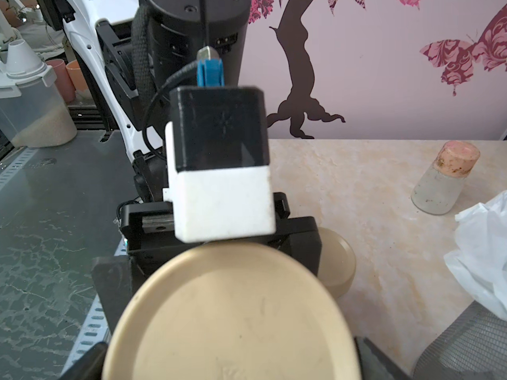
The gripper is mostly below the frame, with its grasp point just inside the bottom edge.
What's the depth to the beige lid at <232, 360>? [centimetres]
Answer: The depth is 8.3 cm.
